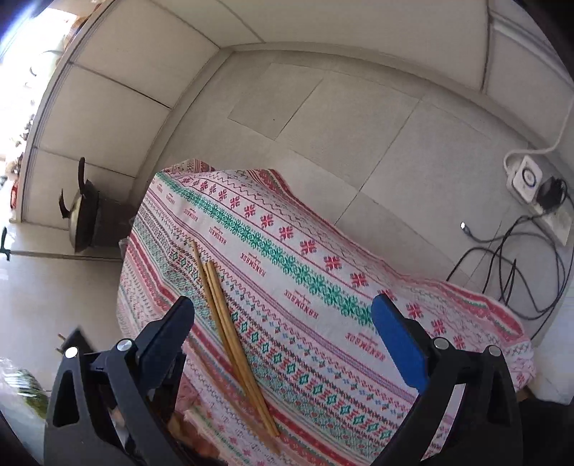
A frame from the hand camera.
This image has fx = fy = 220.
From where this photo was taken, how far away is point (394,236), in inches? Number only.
15.9
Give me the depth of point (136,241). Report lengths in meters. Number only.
0.419
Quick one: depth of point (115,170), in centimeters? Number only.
85.1
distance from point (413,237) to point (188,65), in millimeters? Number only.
1169
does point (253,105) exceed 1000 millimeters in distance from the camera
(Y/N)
N
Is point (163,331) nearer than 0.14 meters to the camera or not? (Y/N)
Y
